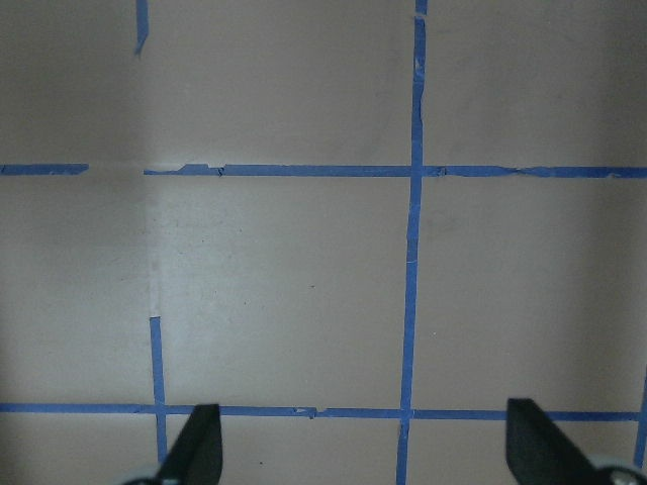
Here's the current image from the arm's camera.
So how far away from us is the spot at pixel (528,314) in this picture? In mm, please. 450 mm
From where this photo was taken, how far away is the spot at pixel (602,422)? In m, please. 0.467 m
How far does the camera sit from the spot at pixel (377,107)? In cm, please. 42.1 cm
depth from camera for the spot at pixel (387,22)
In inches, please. 16.1 in
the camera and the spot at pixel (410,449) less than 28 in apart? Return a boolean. true
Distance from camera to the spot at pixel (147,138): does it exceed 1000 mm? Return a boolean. false
